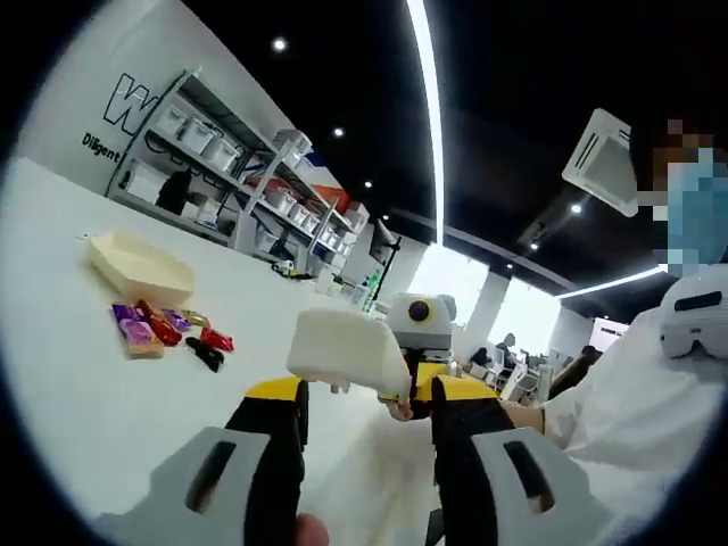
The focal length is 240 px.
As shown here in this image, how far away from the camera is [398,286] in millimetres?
5843

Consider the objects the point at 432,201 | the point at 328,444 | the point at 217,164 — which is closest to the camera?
the point at 328,444

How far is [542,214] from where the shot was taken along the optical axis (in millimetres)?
2982

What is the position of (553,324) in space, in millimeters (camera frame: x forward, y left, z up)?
(4600, -4620, -1315)

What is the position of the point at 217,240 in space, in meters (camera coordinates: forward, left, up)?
(2.402, 1.775, 0.372)

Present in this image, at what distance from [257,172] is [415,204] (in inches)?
127.40

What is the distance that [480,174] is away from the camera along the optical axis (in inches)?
117.45

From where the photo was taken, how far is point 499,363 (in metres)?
3.983

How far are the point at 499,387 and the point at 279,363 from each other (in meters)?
4.894

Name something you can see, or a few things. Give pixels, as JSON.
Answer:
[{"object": "cream tray", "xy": [139, 267]}, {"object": "cream container", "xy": [345, 350]}]

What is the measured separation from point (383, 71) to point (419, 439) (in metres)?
2.827

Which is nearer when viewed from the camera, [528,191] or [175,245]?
[175,245]

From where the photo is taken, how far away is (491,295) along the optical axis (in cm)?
538.6

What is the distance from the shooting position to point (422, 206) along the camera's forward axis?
4816mm

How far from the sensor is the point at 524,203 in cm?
300.6

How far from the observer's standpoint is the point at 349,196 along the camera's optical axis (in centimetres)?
514.1

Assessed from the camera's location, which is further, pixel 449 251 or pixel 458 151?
pixel 449 251

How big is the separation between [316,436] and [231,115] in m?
2.611
